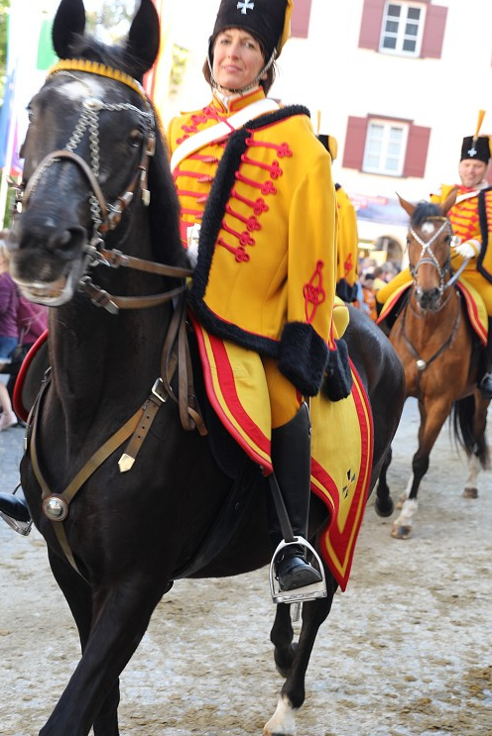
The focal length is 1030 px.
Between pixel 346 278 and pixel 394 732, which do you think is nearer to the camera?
pixel 394 732

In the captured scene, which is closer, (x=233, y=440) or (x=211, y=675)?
(x=233, y=440)

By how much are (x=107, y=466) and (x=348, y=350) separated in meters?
2.04

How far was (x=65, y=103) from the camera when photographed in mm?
2685

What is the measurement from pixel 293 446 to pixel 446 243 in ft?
18.0

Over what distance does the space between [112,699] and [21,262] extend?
1.75 metres

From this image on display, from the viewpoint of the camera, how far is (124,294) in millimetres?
3010

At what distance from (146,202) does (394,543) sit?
5.51 meters

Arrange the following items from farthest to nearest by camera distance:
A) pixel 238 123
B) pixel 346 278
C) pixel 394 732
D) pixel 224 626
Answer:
1. pixel 346 278
2. pixel 224 626
3. pixel 394 732
4. pixel 238 123

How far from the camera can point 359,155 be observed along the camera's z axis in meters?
29.7

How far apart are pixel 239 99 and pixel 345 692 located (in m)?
2.89

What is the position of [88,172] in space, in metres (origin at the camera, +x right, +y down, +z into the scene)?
(-0.39, -0.49, 2.58)

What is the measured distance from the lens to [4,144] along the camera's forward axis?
56.6 ft

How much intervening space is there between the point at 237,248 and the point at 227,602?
3360mm

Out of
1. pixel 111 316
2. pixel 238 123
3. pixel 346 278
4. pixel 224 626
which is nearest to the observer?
pixel 111 316

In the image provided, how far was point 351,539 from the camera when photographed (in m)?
4.49

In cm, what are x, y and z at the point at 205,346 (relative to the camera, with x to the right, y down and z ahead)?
(-13, -7, 329)

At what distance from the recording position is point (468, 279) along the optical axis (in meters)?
9.37

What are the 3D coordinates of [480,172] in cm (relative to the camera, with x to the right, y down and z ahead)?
(213, -177, 946)

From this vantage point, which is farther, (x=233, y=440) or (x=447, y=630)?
(x=447, y=630)

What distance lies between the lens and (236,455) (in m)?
3.35

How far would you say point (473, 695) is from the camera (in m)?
5.00

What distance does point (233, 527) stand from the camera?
11.5 feet
